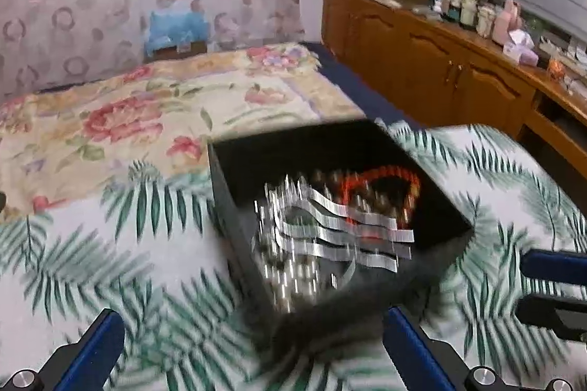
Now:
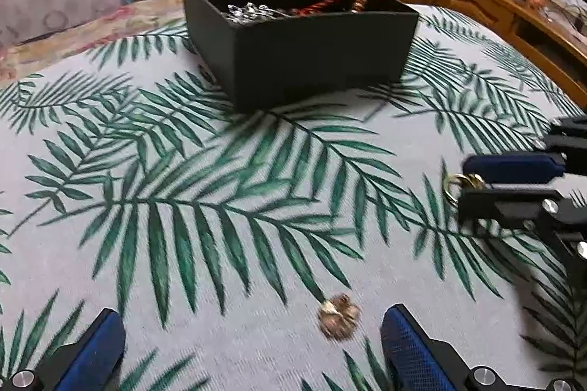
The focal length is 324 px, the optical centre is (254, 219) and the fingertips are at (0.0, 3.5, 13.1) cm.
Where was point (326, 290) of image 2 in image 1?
out of view
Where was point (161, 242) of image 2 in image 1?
out of view
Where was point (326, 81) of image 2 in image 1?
[364, 308]
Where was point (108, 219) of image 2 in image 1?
out of view
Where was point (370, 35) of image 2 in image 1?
[421, 273]
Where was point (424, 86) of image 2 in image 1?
[461, 284]
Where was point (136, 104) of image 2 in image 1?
[161, 316]
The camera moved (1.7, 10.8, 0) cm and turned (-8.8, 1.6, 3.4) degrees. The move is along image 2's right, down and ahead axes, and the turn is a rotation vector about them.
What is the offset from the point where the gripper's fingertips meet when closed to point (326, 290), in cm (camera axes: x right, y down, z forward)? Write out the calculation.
Same point in image 1: out of view, so can't triangulate
Depth by eye ~ 12.3 cm
Right of the camera = (x - centre x) * depth / focal length = (326 - 254) * 12.3 / 324 = 2.7 cm
Down from the camera = (y - centre y) * depth / focal length = (290 - 219) * 12.3 / 324 = 2.7 cm
From the fingertips = (right, down, depth) - fingertips = (2.7, 2.7, 12.3) - (0.0, 3.5, 13.1) = (2.7, -0.8, -0.8) cm
Between the fingers? maybe
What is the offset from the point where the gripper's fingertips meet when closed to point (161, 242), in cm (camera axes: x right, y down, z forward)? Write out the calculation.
Same point in image 1: out of view, so can't triangulate
Depth by eye ~ 13.5 cm
Right of the camera = (x - centre x) * depth / focal length = (161 - 254) * 13.5 / 324 = -3.9 cm
Down from the camera = (y - centre y) * depth / focal length = (242 - 219) * 13.5 / 324 = 1.0 cm
From the fingertips = (right, down, depth) - fingertips = (-3.9, 1.0, 13.5) - (0.0, 3.5, 13.1) = (-3.9, -2.5, 0.4) cm
Between the fingers? no
